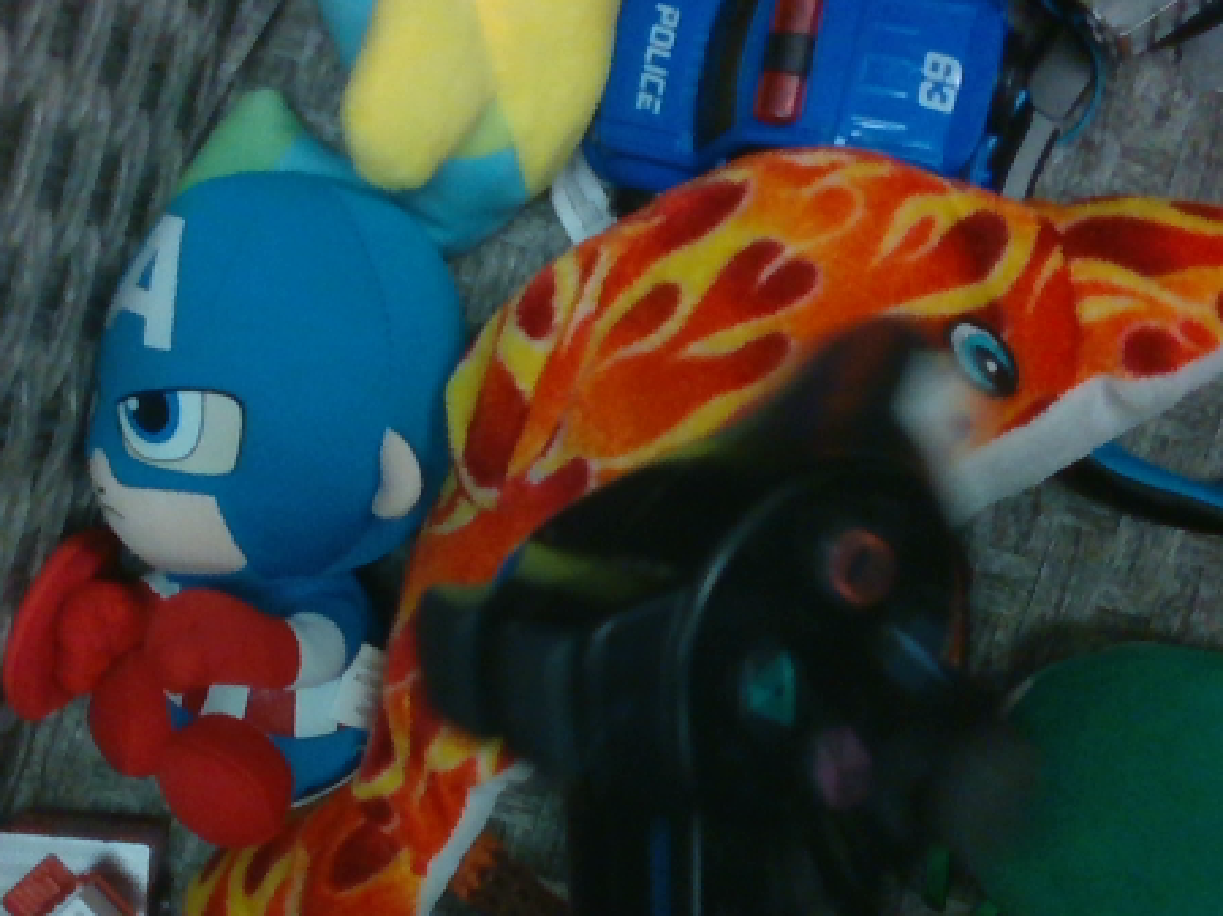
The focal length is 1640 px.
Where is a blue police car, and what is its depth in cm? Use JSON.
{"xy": [800, 58], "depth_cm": 38.4}
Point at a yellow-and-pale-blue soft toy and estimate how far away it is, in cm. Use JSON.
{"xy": [457, 69], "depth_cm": 36.8}
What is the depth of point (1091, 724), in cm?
39.9
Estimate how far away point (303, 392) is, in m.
0.39
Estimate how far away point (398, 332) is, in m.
0.39
